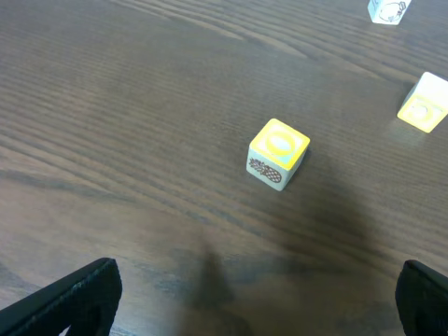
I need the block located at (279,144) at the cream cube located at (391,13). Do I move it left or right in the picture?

Right.

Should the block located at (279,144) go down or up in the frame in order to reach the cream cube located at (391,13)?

Up.

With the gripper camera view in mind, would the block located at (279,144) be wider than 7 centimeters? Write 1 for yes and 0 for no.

0

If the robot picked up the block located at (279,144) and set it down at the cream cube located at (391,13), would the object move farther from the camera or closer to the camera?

Farther.

